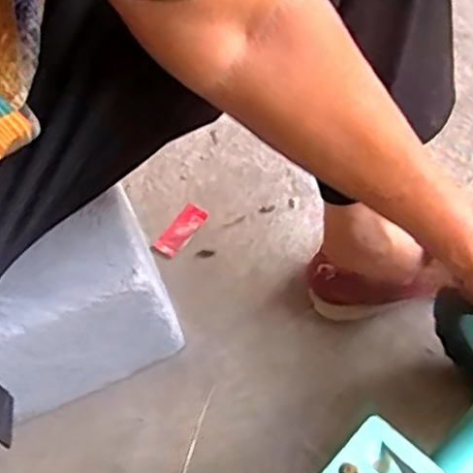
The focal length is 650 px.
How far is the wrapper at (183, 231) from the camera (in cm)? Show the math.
Edges: (200, 208), (159, 255)
Actual span ≈ 6.8 cm
Span in pixels = √((200 - 159)² + (255 - 208)²) = 62 px
Depth = focal length × actual span / span in pixels = 650 × 6.8 / 62 = 71.3 cm
